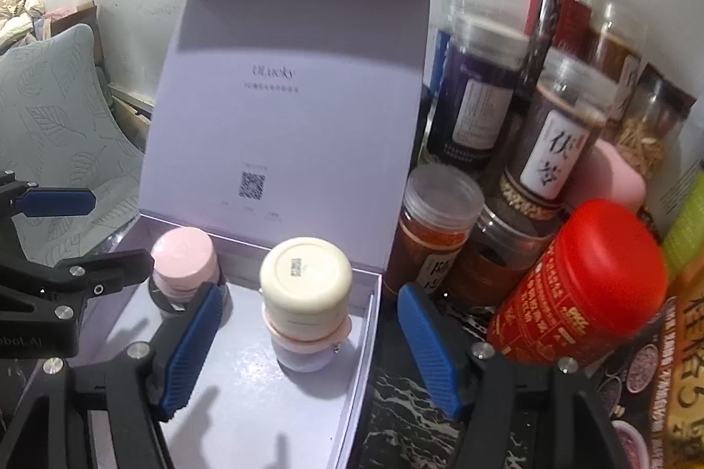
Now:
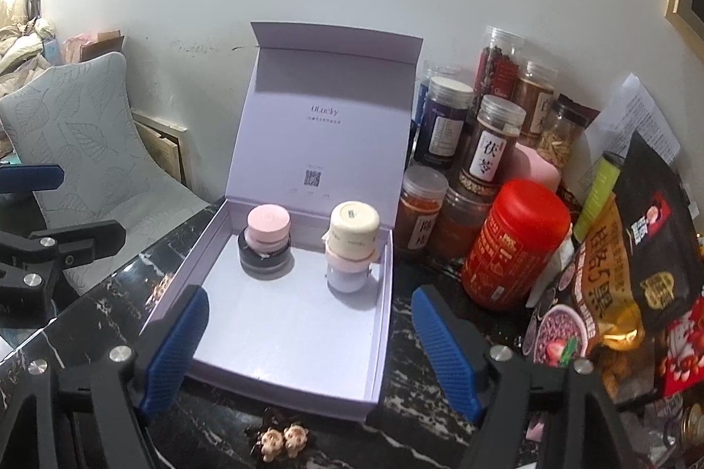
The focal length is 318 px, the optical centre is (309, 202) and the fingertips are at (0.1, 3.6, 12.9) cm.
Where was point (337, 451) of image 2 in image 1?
out of view
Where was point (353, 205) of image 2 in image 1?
[304, 246]
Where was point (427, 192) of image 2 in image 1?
[445, 218]
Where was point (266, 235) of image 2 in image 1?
[174, 281]
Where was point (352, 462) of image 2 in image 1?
out of view
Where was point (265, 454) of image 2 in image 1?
out of view
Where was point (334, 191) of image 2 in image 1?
[286, 207]
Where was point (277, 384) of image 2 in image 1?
out of view
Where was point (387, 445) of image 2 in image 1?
out of view
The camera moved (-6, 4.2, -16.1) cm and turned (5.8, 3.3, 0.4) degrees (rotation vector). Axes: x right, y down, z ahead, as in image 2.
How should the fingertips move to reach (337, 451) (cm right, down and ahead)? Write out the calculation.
Match in image 1: out of view, so can't triangulate
Depth ≈ 22.3 cm
Right of the camera ≈ 2.5 cm
Down from the camera ≈ 22.6 cm
From the fingertips = (right, down, depth) − fingertips = (2.5, 22.6, 22.3) − (0.1, 3.6, 12.9) = (2.4, 19.0, 9.4) cm
If I closed now, would that point be between the fingertips? no
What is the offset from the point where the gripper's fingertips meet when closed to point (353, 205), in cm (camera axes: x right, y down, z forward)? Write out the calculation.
Match in image 1: (304, 246)
Lens distortion: small
With the camera's turn undone = (304, 246) rotated by (-5.8, -3.3, -0.4) degrees = (286, 280)
Shift in y = 280 − 205 = 75 px
Pixels from centre = 280 − 202 = 78 px
Depth = (focal length × move down − pixels from centre × move ahead) ÷ shift = (318 × 4.2 − 78 × (-16.1)) ÷ 75 = (1335.6 − (-1255.8)) ÷ 75 = 2591.4 ÷ 75 = 34.6 cm
Right of the camera = (x − centre x) × depth ÷ focal length = (353 − 309) × 34.6 ÷ 318 = 4.8 cm
Down from the camera = (y − centre y) × depth ÷ focal length = (205 − 202) × 34.6 ÷ 318 = 0.3 cm
From the fingertips = (right, down, depth) − fingertips = (4.8, 0.3, 34.6) − (0.1, 3.6, 12.9) = (4.7, -3.3, 21.7) cm
If I closed now, would that point be between the fingertips? no
